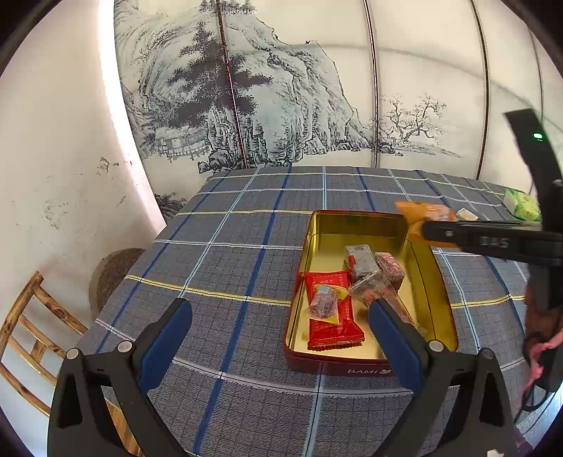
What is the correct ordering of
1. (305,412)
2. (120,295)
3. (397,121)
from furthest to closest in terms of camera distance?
(397,121), (120,295), (305,412)

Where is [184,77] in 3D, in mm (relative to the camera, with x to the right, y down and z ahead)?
(-351, -592, 570)

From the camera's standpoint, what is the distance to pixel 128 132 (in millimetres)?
706

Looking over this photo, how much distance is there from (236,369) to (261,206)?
35.2 cm

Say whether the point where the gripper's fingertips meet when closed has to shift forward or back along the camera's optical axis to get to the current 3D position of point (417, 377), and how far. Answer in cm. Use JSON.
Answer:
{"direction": "back", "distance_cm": 7.6}

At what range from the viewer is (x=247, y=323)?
0.252 meters

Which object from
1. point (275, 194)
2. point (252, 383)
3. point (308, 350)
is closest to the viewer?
point (252, 383)

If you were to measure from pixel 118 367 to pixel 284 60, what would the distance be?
2.628ft

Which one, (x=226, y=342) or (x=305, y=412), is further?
(x=226, y=342)

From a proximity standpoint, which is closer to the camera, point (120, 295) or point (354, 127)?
point (120, 295)

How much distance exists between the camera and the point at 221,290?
299 mm

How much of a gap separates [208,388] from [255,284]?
0.524 ft

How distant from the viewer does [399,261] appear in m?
0.303

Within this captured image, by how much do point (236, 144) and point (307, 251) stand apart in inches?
24.34

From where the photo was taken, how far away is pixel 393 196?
0.462 metres

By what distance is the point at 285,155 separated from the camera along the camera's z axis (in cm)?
76.3

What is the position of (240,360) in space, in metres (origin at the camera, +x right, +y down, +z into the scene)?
(-0.045, 0.136, 0.213)

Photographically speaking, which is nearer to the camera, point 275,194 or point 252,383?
point 252,383

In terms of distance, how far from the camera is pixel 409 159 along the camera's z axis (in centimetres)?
68.0

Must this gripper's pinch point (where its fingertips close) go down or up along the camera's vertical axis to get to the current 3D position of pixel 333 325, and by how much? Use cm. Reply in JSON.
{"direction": "down", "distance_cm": 6.0}

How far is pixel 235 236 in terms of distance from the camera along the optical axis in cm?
40.1

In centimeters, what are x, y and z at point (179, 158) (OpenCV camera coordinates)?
(-41.7, -33.6, 79.2)

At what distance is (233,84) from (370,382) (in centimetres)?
84.3

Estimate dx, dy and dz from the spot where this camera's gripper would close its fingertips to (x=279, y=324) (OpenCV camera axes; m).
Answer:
(0.000, 0.069, 0.117)

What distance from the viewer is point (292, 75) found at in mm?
568

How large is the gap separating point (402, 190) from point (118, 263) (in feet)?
3.395

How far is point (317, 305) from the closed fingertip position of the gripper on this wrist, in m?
0.107
